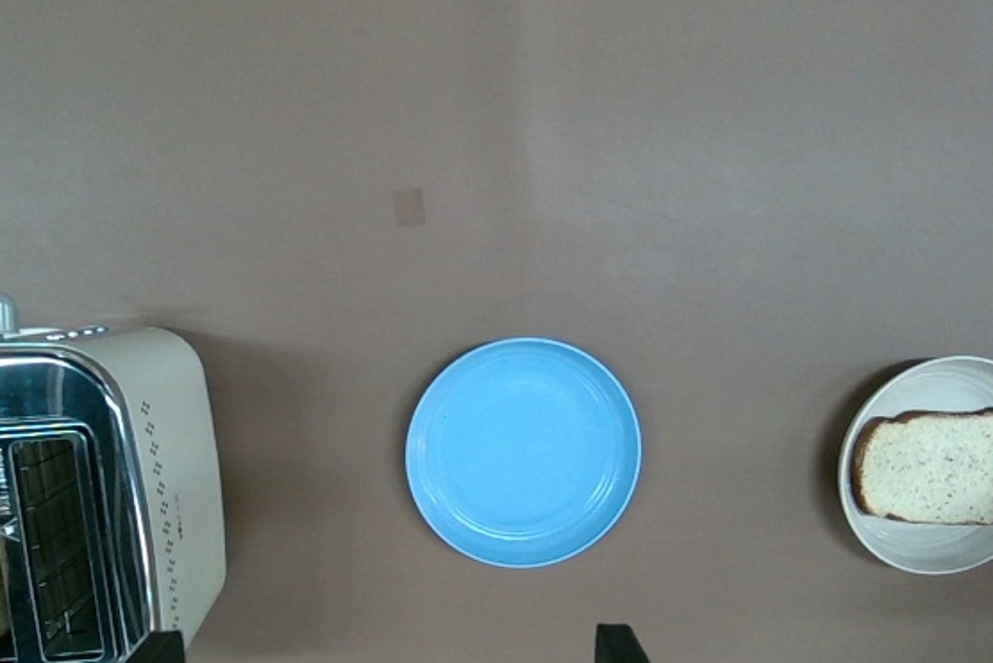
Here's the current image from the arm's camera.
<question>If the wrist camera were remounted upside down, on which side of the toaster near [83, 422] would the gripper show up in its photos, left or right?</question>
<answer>left</answer>
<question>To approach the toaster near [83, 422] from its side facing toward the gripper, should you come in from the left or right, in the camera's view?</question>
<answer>right</answer>
